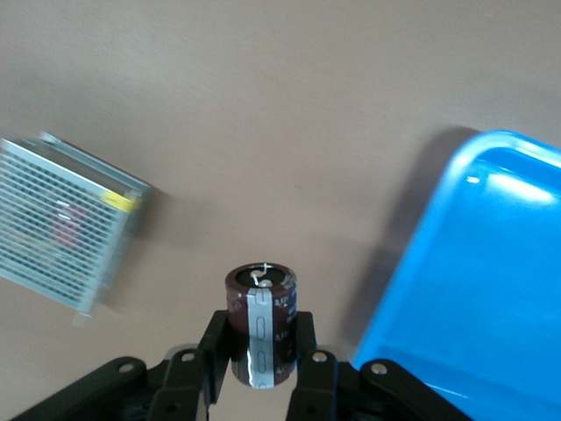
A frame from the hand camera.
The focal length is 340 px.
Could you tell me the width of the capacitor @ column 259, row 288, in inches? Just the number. 1.1
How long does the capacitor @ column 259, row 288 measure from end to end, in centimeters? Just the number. 5.5
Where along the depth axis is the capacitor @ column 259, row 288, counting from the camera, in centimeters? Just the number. 14.2
